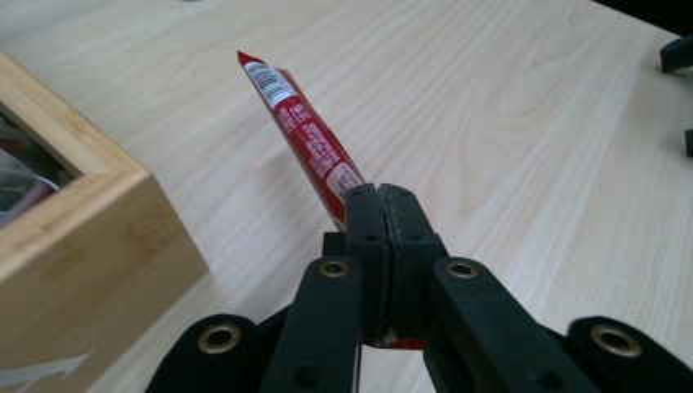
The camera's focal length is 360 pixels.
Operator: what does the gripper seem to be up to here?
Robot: it seems to be picking up or moving a slim red packet.
Operator: Where along the depth axis is the point at [540, 212], counting from the camera in mm?
Robot: I'd say 199 mm.
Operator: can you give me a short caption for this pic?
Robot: a black gripper holds a narrow red packet over a pale wood-grain table, next to a wooden box.
Operator: what depth is the box at pixel [98, 221] at
Answer in mm.
Robot: That's 95 mm.
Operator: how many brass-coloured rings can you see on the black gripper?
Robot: there are four brass-coloured rings on it.
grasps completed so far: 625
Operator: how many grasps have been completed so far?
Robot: 625 grasps have been completed so far.
Operator: Relative to the camera, is the point at [18, 274] farther off than the slim red sachet at pixel [306, 140]?
Robot: No
